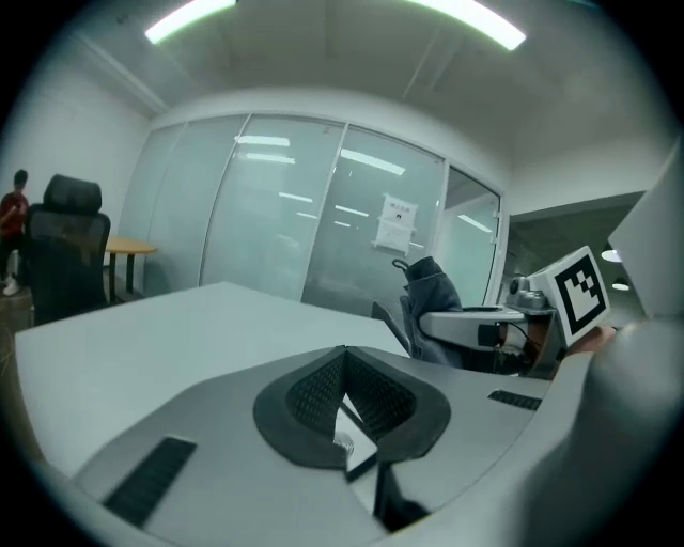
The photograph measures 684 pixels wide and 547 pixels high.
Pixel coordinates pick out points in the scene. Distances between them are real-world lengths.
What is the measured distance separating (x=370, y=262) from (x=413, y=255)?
1.496ft

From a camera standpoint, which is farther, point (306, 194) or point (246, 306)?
point (306, 194)

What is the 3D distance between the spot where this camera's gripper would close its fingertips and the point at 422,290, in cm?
10.0

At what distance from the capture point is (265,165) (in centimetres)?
142.4

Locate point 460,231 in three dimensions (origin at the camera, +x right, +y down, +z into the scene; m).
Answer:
(1.401, -0.475, 1.699)

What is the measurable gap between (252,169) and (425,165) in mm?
1906

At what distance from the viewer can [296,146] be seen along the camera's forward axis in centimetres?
143.7

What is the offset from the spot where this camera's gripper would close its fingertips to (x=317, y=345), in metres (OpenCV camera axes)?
(-0.101, 0.211, 0.423)

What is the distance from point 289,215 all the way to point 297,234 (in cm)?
21.1

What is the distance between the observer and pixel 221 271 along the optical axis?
1.441 metres

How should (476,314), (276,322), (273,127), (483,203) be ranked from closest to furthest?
(476,314), (276,322), (273,127), (483,203)

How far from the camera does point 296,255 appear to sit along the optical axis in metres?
1.491

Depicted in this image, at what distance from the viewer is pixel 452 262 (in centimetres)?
170.9

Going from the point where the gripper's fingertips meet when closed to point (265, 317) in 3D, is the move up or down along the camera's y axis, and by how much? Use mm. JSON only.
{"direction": "down", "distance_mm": 150}

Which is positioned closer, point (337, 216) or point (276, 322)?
point (276, 322)

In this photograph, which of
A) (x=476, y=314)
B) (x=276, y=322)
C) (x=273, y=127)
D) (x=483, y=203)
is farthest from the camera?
(x=483, y=203)

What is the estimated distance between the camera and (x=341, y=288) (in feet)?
5.059

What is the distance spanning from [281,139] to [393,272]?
6.170 feet

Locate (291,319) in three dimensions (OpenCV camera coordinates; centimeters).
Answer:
(-23.8, 22.2, 68.7)

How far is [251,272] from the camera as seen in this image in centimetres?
146.5

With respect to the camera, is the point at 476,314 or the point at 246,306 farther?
the point at 246,306

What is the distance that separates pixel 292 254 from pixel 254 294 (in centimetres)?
67.0

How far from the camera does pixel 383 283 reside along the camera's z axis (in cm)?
156.6

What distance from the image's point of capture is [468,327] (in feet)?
0.411

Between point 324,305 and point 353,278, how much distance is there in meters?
0.381

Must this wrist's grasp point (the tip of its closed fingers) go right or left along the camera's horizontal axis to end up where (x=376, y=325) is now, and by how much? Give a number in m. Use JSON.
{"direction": "right", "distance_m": 0.176}

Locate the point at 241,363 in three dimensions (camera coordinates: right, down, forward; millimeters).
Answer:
(-258, 234, 331)
